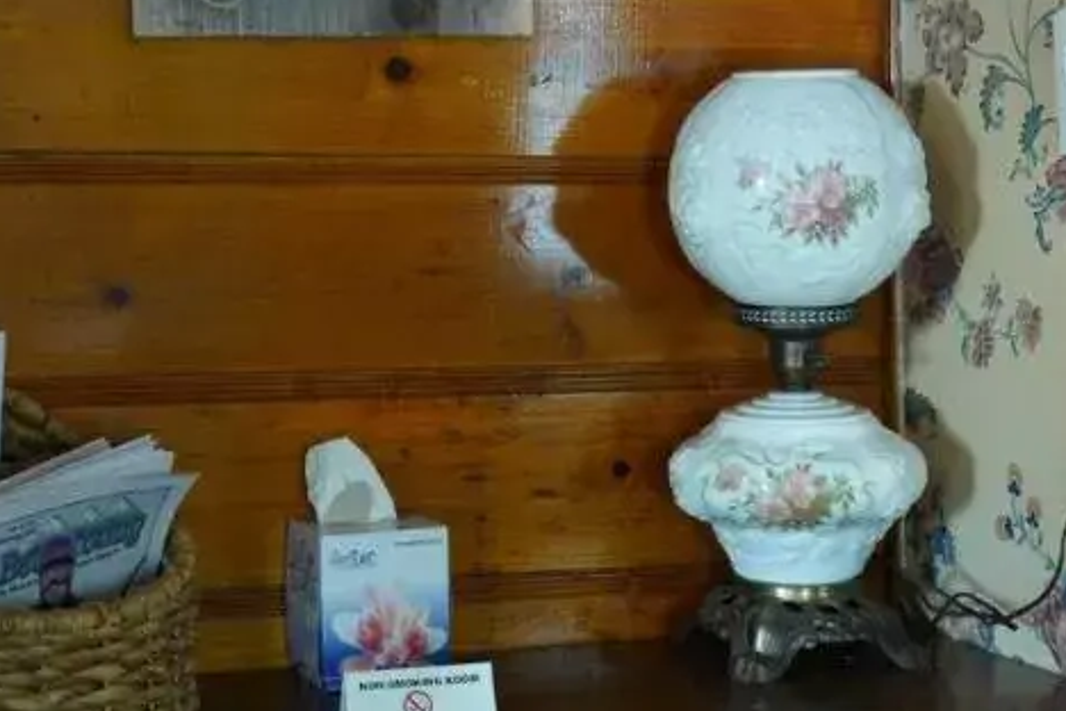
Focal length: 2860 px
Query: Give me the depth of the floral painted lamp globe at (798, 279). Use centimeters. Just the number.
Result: 233.6
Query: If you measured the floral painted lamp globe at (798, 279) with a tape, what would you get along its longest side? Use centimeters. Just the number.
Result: 48.5
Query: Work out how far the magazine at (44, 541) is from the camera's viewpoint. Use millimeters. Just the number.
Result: 2121
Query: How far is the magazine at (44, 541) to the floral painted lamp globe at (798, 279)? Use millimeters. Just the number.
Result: 655
